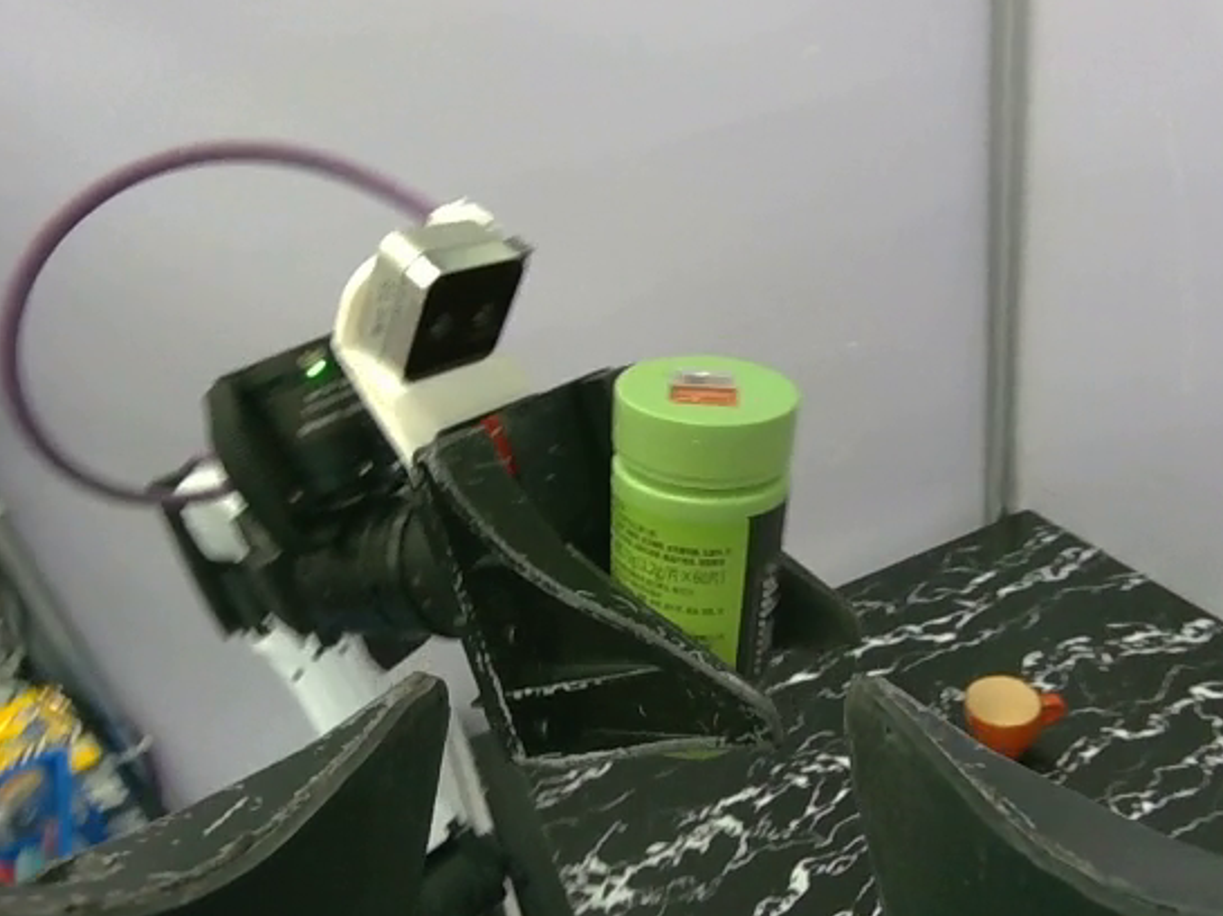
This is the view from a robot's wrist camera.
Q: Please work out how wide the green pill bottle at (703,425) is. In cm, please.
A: Roughly 4.6 centimeters.
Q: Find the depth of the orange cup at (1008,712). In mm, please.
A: Maybe 695 millimeters.
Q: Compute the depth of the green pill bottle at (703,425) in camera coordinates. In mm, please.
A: It's 213 millimeters away.
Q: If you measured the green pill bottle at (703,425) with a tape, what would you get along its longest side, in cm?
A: Estimated 7.4 centimeters.
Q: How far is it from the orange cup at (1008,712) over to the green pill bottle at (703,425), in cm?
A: Roughly 58.8 centimeters in a straight line.
